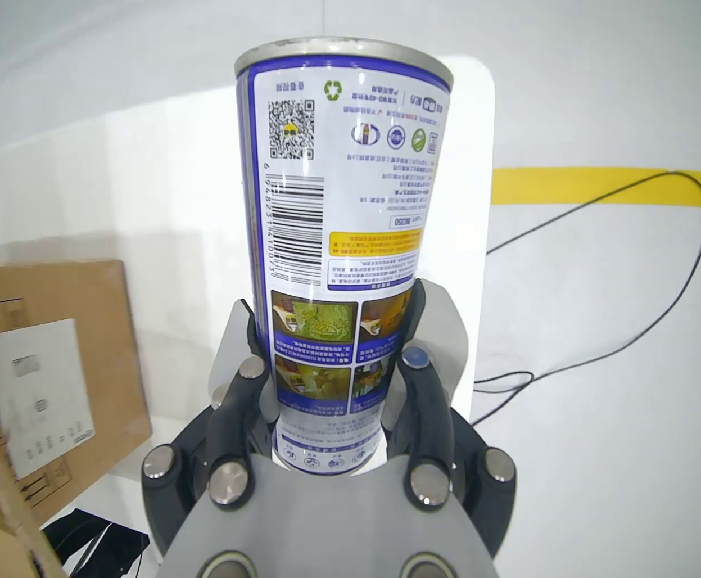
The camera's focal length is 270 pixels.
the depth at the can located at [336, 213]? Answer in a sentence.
Relative to the camera, the can located at [336, 213] sits at a depth of 0.07 m.
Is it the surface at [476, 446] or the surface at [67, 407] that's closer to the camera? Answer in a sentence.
Checking the surface at [476, 446] against the surface at [67, 407], the one with less depth is the surface at [476, 446].
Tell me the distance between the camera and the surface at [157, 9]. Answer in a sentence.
The photo places the surface at [157, 9] at a depth of 0.77 m.
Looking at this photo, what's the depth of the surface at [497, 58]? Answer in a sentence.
The surface at [497, 58] appears at a camera distance of 0.69 m.
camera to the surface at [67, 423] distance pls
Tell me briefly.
The scene depth at the surface at [67, 423] is 0.25 m.
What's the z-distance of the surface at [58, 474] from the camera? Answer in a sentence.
The z-distance from the camera to the surface at [58, 474] is 0.24 m.
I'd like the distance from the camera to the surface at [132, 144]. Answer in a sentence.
In camera coordinates, the surface at [132, 144] has a depth of 0.27 m.
